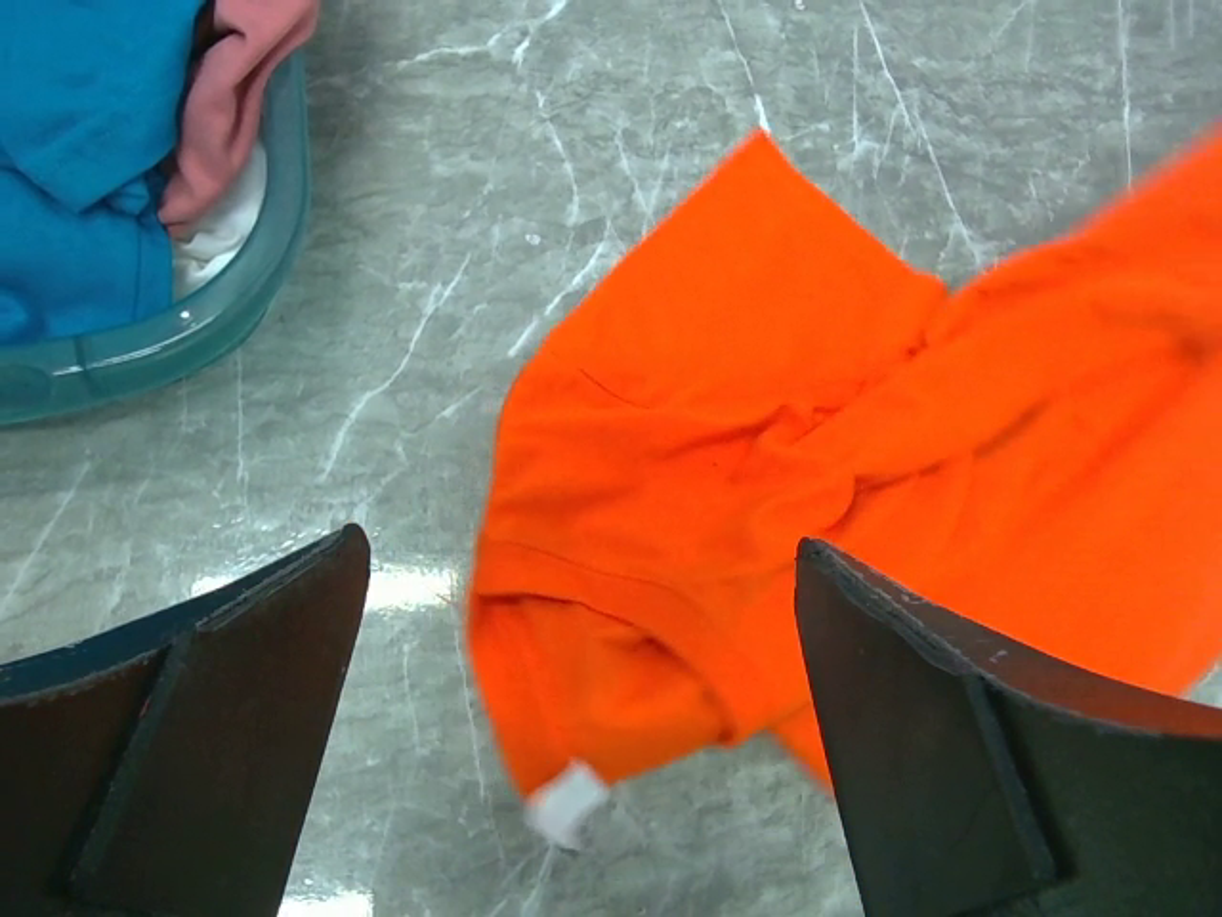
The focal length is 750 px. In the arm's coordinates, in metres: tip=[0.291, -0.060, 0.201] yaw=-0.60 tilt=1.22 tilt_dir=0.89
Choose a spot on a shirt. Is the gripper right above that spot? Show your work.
Shirt: pixel (764, 497)
Spot straight below the gripper: (504, 639)
Offset right in the image ≈ 0.113 m
Offset up in the image ≈ 0.067 m
Image right, in the arm's axes = (cos(yaw), sin(yaw)) = (cos(-0.60), sin(-0.60)) = (0.825, -0.565)
Image up, in the arm's axes = (-sin(yaw), cos(yaw)) = (0.565, 0.825)
Move = offset right * image right + offset up * image up = 0.113 * (0.825, -0.565) + 0.067 * (0.565, 0.825) = (0.131, -0.009) m
New position = tip + move = (0.291, -0.060) + (0.131, -0.009) = (0.422, -0.069) m
Length of the move = sqrt(0.131^2 + (-0.009)^2) = 0.131 m
Lined up (within 0.02 m)? 0.131 >= 0.02, so no
